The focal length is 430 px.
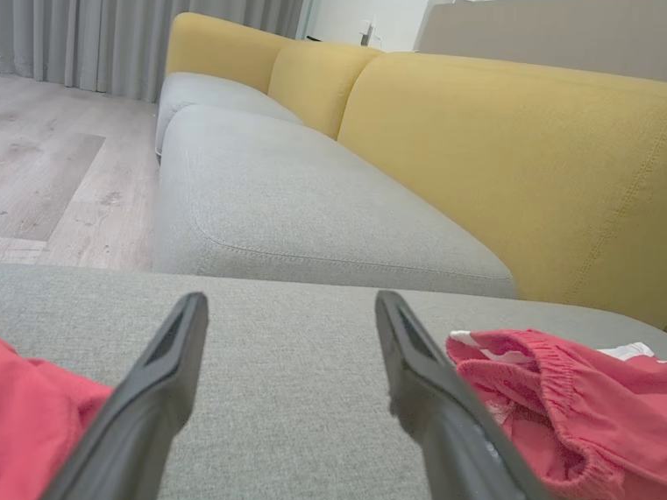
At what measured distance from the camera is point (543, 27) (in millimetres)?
1244

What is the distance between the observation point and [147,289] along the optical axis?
0.32 m

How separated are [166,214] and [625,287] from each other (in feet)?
2.49

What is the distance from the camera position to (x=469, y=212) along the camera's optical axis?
3.036 ft

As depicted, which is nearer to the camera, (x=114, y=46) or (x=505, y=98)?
(x=505, y=98)

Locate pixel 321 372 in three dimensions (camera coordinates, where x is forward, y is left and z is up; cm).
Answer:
(26.7, 0.8, -7.7)

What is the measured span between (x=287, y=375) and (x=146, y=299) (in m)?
0.12

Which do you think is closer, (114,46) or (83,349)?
(83,349)

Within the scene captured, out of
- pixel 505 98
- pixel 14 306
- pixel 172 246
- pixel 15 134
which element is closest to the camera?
pixel 14 306

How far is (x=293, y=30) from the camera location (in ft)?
11.04

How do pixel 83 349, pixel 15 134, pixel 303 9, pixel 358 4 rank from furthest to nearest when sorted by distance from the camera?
pixel 303 9, pixel 358 4, pixel 15 134, pixel 83 349

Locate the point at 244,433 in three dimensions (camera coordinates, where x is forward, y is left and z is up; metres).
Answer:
(0.205, 0.044, -0.091)

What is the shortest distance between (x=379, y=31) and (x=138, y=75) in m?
1.97

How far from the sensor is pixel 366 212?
70.2 centimetres

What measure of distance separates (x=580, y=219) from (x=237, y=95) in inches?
63.44

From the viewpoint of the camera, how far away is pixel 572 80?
0.81 m

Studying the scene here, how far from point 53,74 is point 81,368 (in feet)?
11.59

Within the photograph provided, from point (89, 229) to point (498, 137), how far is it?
1.03 m

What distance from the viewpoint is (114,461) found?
57 millimetres

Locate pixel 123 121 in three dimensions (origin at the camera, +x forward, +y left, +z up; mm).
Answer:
(2388, 1212, 747)

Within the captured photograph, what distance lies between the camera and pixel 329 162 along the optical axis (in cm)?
97.4

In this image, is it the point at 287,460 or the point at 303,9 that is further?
the point at 303,9

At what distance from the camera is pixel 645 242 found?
0.70m
